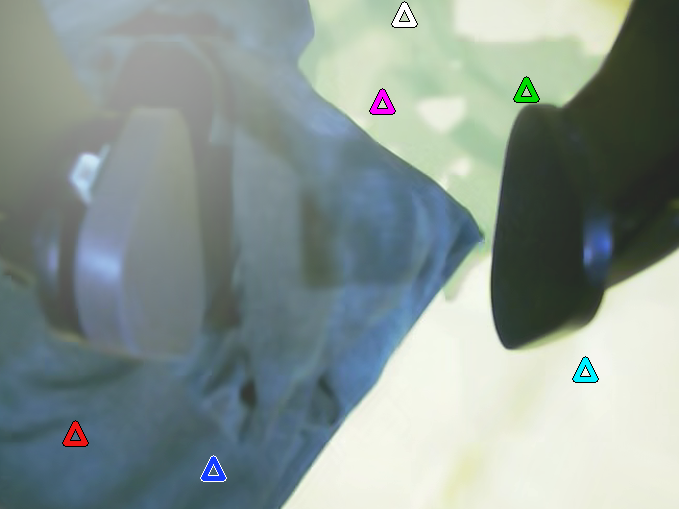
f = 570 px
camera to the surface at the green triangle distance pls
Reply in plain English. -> Looks like 8.4 inches.
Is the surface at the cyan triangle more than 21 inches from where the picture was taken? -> Nope
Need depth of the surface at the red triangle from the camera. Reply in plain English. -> It's about 8.5 inches away.
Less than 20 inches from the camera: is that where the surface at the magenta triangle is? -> Yep
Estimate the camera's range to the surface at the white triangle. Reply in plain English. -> Around 8.4 inches.
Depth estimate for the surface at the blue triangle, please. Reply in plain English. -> Estimated at 9.1 inches.
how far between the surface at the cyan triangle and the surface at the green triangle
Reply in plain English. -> 4.3 inches
